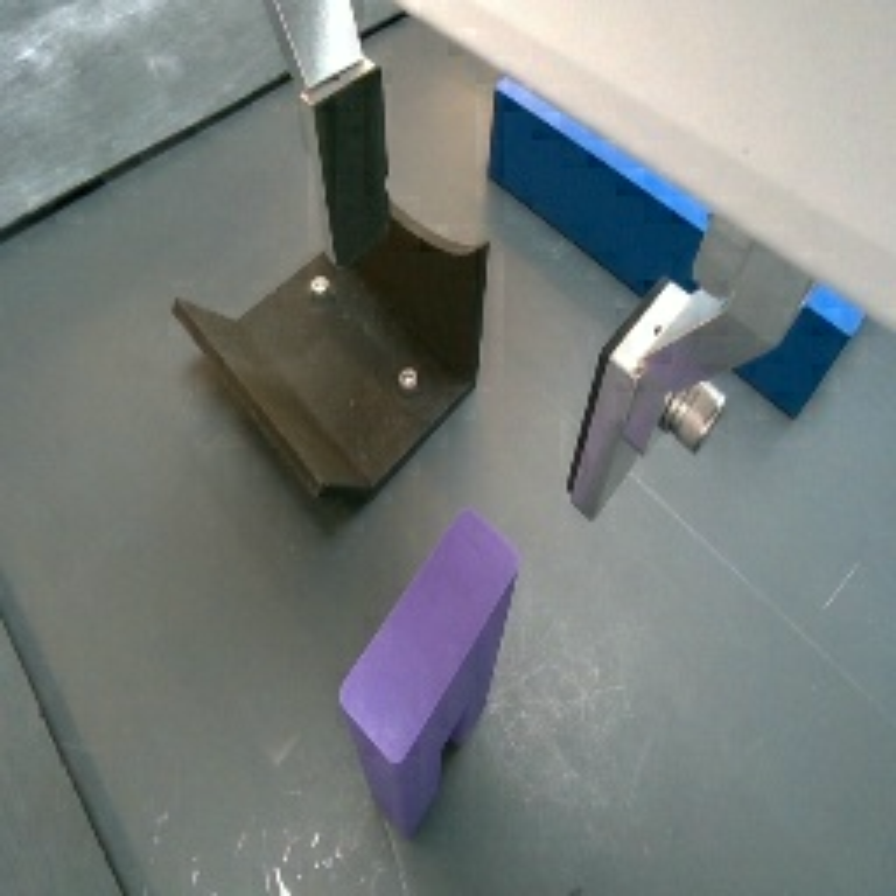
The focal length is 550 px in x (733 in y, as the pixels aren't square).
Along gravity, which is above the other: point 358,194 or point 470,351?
Point 358,194.
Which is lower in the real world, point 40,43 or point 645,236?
Point 645,236.
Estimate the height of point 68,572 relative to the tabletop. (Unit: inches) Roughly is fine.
0 inches.
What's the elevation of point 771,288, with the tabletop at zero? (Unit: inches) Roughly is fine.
7 inches.
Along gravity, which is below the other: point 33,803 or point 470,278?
Point 33,803.
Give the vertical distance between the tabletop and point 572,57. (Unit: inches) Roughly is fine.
8 inches.
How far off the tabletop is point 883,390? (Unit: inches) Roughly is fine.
0 inches.
